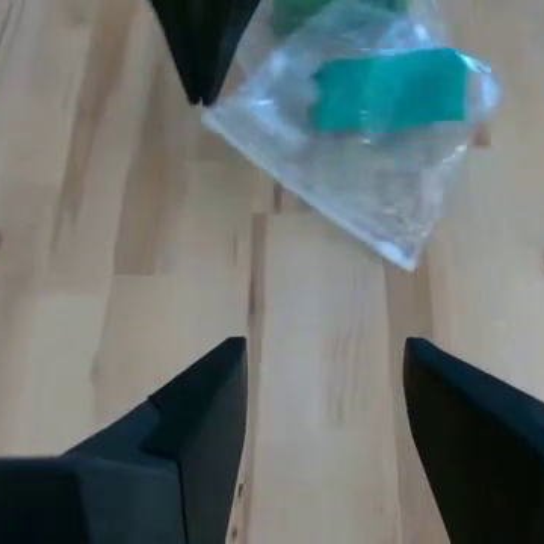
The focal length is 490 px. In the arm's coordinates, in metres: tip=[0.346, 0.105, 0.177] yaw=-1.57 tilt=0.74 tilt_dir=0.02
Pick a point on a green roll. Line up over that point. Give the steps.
Green roll: at (390, 88)
Going straight down, the gripper lands at: (304, 427)
Offset right in the picture ≈ 0.066 m
Offset up in the picture ≈ 0.239 m
Picture right, in the arm's axes = (cos(yaw), sin(yaw)) = (cos(-1.57), sin(-1.57)) = (0.001, -1.000)
Picture up, in the arm's axes = (-sin(yaw), cos(yaw)) = (1.000, 0.001)
Move = offset right × picture right + offset up × picture up = 0.066 × (0.001, -1.000) + 0.239 × (1.000, 0.001) = (0.239, -0.066) m
Target = tip + move = (0.346, 0.105) + (0.239, -0.066) = (0.585, 0.039) m
Length of the move = √(0.239² + (-0.066)²) = 0.248 m
Lined up before the move (within 0.02 m)? 0.248 ≥ 0.02, so no
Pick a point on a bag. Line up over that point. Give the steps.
Bag: at (372, 129)
Going straight down, the gripper lands at: (304, 427)
Offset right in the picture ≈ 0.052 m
Offset up in the picture ≈ 0.208 m
Picture right, in the arm's axes = (cos(yaw), sin(yaw)) = (cos(-1.57), sin(-1.57)) = (0.001, -1.000)
Picture up, in the arm's axes = (-sin(yaw), cos(yaw)) = (1.000, 0.001)
Move = offset right × picture right + offset up × picture up = 0.052 × (0.001, -1.000) + 0.208 × (1.000, 0.001) = (0.208, -0.052) m
Target = tip + move = (0.346, 0.105) + (0.208, -0.052) = (0.554, 0.053) m
Length of the move = √(0.208² + (-0.052)²) = 0.214 m
Lined up before the move (within 0.02 m)? 0.214 ≥ 0.02, so no
